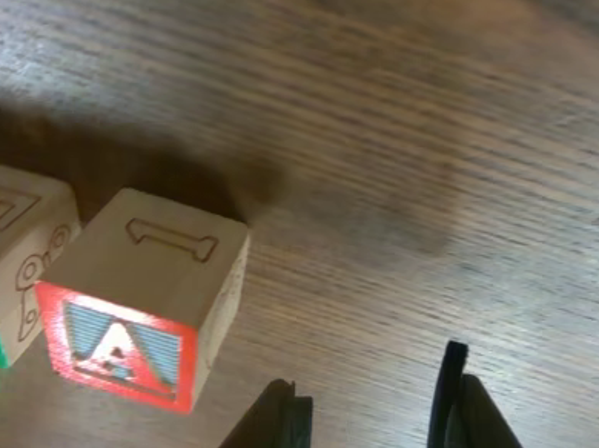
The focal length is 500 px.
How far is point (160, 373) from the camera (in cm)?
9.4
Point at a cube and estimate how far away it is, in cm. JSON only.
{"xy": [138, 290], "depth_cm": 8.9}
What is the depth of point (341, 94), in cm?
8.8
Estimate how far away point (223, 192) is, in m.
0.10
